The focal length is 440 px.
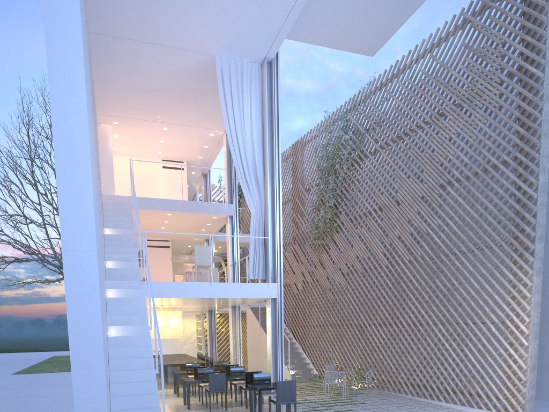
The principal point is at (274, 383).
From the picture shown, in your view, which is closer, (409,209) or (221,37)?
(221,37)

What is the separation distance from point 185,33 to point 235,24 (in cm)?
50

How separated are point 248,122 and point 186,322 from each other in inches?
232

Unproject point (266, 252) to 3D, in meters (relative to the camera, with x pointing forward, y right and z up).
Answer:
(5.01, -0.09, 1.49)

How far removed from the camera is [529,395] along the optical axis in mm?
4319

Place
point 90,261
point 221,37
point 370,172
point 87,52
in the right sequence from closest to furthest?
point 90,261, point 87,52, point 221,37, point 370,172

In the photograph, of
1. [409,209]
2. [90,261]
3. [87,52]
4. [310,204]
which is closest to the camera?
[90,261]

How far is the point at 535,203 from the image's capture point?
13.4 ft

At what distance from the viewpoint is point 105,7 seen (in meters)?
3.90

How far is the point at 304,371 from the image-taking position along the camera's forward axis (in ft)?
25.0

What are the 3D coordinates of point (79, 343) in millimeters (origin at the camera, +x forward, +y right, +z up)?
(2666, -1181, 241)

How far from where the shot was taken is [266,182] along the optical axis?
4886 millimetres

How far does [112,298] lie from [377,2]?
12.4 feet

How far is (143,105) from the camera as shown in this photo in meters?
5.63

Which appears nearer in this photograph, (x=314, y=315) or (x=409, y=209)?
(x=409, y=209)

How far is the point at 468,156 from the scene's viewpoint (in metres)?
6.01

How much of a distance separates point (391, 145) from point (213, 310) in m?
4.26

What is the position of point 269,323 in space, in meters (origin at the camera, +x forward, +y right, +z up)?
(5.07, -0.06, 0.69)

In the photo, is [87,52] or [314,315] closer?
[87,52]

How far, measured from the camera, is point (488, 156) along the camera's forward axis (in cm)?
438

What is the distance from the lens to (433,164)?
16.5 feet

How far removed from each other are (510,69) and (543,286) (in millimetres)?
2239

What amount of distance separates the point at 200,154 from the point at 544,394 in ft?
20.4
